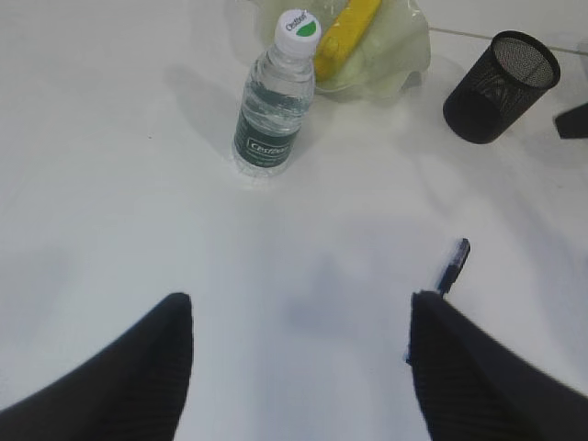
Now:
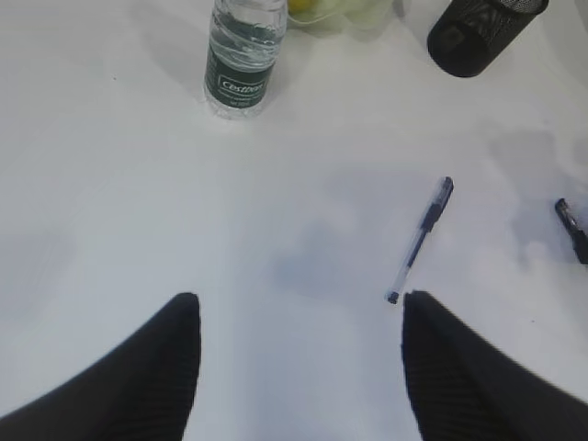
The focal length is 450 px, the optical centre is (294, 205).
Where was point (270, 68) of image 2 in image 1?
[296, 132]
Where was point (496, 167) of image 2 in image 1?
[512, 231]
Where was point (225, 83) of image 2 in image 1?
[253, 145]
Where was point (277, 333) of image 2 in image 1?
[293, 390]
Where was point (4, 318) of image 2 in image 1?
[30, 363]
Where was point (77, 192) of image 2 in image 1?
[109, 242]
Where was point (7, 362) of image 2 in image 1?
hidden
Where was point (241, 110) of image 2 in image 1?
[265, 169]
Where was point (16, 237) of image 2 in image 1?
[48, 284]
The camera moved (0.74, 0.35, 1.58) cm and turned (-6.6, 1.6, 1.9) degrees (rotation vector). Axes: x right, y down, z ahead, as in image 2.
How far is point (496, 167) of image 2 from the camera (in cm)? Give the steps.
In image 1: (512, 231)
Lens distortion: small
With the camera's turn undone = (512, 231) rotated by (6.6, -1.6, -1.9) degrees = (497, 172)
Parallax in y = 172 - 167 = 5 px, too small to triangulate
Depth ≈ 49.6 cm
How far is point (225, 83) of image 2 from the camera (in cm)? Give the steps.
In image 1: (253, 145)
Lens distortion: small
With the camera's turn undone = (253, 145) rotated by (6.6, -1.6, -1.9) degrees = (236, 93)
Parallax in x = 236 - 225 = 11 px
Pixels from centre = 236 - 294 = -58 px
Depth = (focal length · move right - pixels from centre · move ahead) / parallax = (450 · 0.74 - (-58) · 1.58) / 11 = (333 - (-91.64)) / 11 = 424.64 / 11 = 38.6 cm
